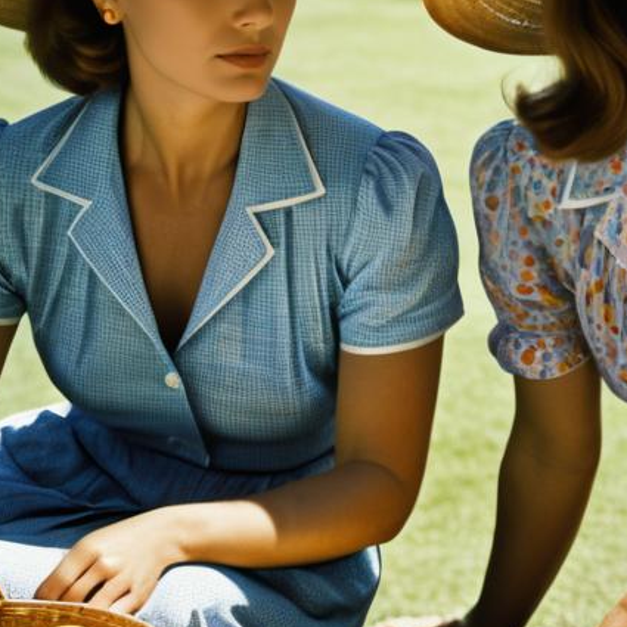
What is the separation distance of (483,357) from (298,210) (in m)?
3.24

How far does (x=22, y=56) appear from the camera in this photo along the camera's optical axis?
540 inches

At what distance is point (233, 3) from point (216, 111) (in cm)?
31

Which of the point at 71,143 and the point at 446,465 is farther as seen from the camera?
the point at 446,465

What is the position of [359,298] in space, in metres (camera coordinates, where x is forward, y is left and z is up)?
(3.08, -0.08, 0.03)

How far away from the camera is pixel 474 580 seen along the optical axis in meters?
4.14

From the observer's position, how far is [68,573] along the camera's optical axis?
286 cm

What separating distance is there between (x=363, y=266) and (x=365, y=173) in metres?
0.18

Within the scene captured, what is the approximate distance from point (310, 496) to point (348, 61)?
34.6 feet

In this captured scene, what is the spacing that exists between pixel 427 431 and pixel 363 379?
170 mm

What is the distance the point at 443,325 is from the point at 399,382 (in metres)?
0.14

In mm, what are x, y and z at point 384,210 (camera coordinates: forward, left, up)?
(3107, -131, 191)

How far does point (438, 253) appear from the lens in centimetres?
313

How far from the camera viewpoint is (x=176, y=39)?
2.99 metres

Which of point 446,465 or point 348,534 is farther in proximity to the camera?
point 446,465

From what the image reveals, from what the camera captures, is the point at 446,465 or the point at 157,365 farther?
the point at 446,465

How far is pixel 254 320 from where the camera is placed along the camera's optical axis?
314 centimetres

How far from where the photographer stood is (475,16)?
11.2 ft

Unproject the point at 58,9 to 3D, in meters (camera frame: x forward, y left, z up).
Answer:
(3.30, 0.50, 0.59)

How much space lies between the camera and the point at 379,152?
3.17 meters

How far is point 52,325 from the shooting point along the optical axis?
10.9 ft
